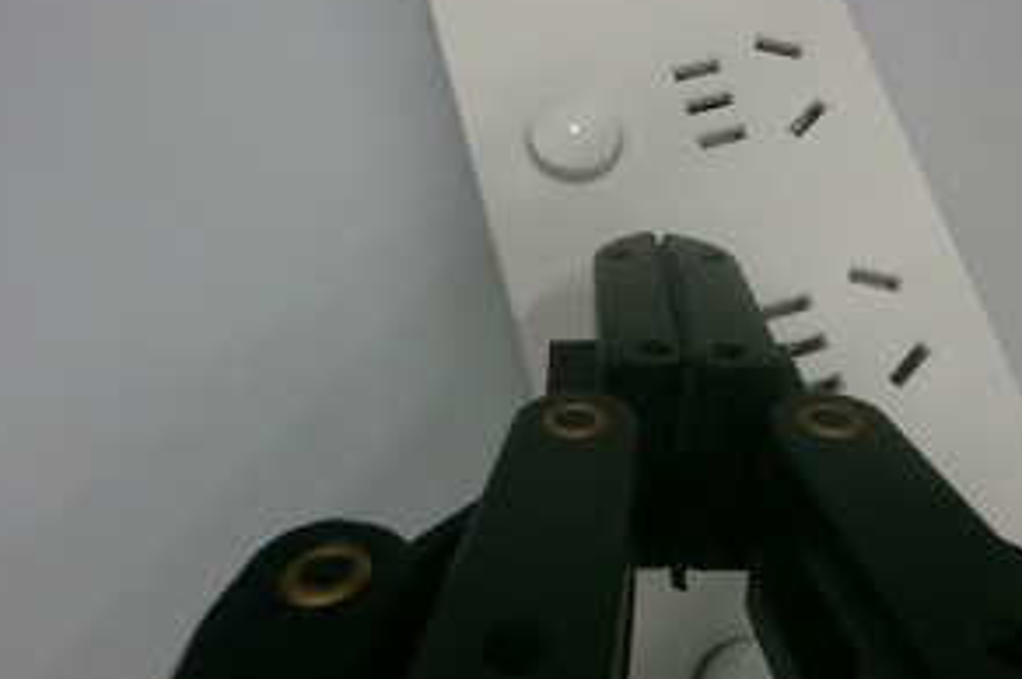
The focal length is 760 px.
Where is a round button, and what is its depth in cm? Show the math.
Position in the image: (575, 131)
Endpoints: (530, 138), (621, 138)
Size in pixels = 621 - 530 = 91 px
True size: about 1.4 cm
Distance from the camera = focal length * true size / size in pixels = 760 * 1.4 / 91 = 11.7 cm
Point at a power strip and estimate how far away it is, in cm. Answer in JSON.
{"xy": [673, 103], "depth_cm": 12.5}
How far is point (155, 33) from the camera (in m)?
0.162
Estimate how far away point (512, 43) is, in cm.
12.8
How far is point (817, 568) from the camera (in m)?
0.067
